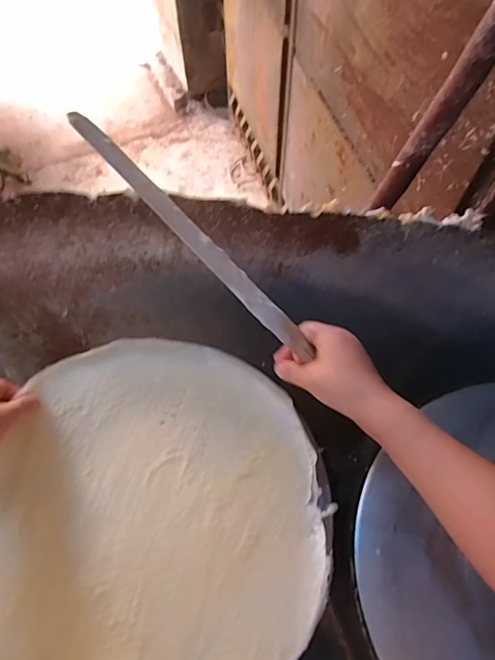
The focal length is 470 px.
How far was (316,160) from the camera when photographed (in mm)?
1160

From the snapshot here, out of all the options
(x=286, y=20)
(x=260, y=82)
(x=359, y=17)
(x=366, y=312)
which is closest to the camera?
(x=366, y=312)

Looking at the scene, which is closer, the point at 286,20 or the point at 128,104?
the point at 286,20

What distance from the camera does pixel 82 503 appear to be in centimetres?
47.6

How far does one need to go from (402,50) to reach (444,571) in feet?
2.315

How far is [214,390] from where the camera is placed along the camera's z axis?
21.11 inches

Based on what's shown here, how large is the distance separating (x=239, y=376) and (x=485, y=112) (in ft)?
1.487

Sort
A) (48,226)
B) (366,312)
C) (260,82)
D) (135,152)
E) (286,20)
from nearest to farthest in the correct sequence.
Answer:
(48,226)
(366,312)
(286,20)
(260,82)
(135,152)

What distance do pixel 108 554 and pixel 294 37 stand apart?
45.43 inches

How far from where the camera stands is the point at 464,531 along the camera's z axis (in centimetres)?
36.3

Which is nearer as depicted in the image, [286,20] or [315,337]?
[315,337]

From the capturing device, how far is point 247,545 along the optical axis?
1.516 feet

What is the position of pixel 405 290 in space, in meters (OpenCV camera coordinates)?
(0.208, -0.052, 0.622)

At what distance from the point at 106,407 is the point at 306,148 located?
0.933 metres

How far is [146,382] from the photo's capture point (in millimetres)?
537

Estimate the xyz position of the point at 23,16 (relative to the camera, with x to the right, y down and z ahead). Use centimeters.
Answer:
(-100.5, -140.5, 212.6)

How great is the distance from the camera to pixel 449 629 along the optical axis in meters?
0.424

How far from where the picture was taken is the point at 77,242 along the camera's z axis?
0.616 metres

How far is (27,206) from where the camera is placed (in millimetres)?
550

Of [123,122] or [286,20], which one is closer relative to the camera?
[286,20]

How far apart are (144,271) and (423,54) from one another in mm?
503

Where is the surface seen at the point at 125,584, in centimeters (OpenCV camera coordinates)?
(-11.4, 23.7, 44.2)

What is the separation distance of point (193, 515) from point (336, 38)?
88.1 cm
